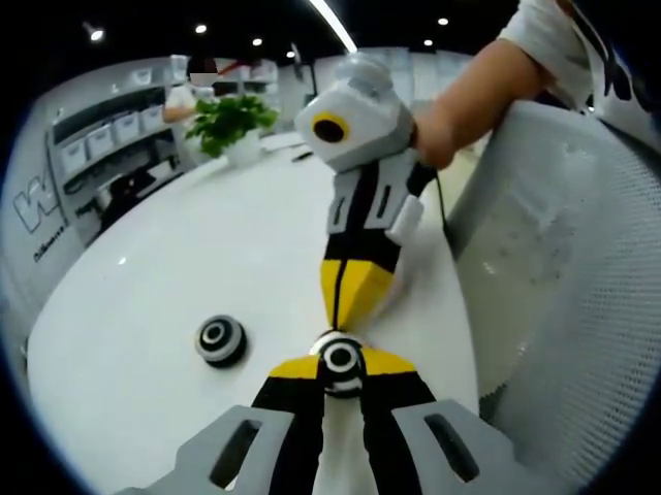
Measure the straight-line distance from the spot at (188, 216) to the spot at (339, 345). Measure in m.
0.454 m
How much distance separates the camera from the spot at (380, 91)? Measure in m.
0.122 m
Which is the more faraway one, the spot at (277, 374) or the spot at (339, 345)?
the spot at (339, 345)
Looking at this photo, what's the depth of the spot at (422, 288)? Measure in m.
0.182 m
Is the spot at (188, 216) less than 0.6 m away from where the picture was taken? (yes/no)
yes
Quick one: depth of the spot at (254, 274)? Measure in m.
0.220 m
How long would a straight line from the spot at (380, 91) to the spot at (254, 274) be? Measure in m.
0.205 m
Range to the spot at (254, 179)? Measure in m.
0.526 m
